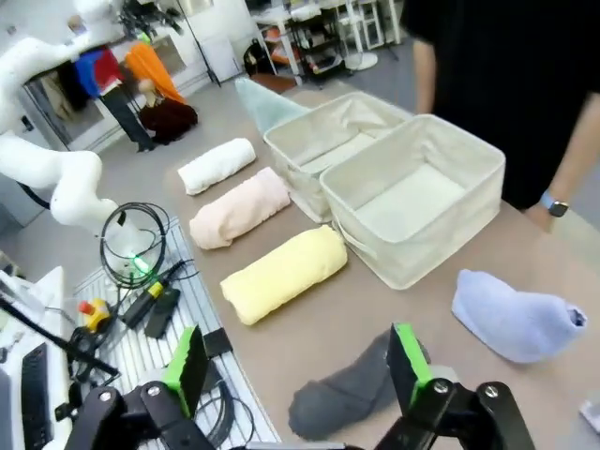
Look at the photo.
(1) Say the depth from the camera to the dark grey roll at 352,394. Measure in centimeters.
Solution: 40.1 cm
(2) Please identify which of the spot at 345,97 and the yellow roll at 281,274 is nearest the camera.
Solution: The yellow roll at 281,274
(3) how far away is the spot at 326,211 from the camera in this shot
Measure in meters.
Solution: 0.692 m
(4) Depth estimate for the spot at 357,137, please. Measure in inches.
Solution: 33.9 in
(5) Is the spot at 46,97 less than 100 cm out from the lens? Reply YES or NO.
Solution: NO
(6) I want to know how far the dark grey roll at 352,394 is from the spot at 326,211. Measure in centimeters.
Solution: 38.5 cm
